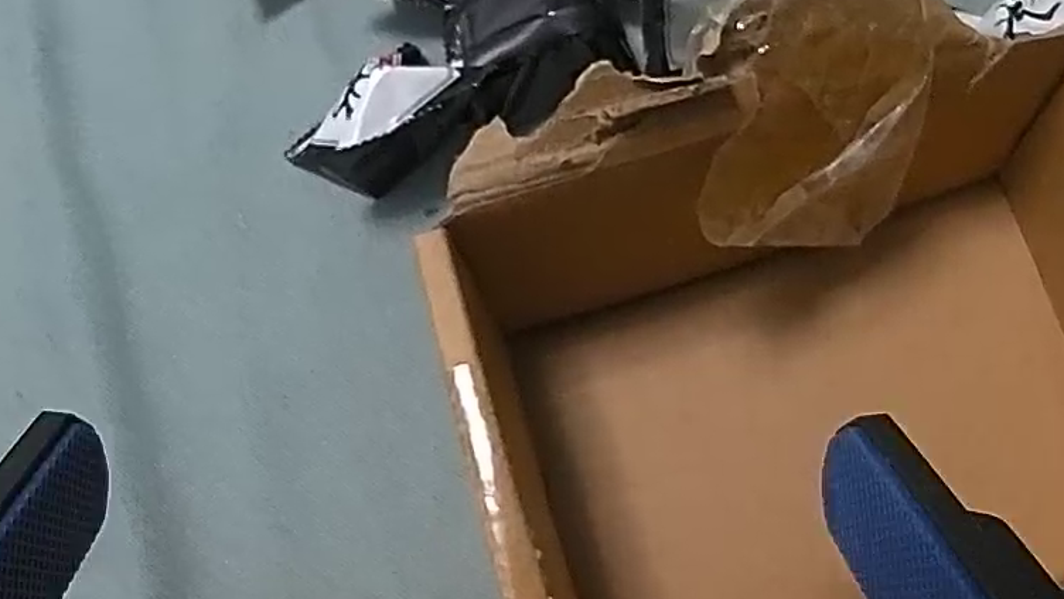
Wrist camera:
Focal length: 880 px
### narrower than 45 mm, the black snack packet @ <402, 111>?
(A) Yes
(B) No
A

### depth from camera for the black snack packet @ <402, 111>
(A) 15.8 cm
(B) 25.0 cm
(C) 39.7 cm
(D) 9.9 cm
B

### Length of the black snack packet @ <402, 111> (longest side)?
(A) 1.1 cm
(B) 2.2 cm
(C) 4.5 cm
C

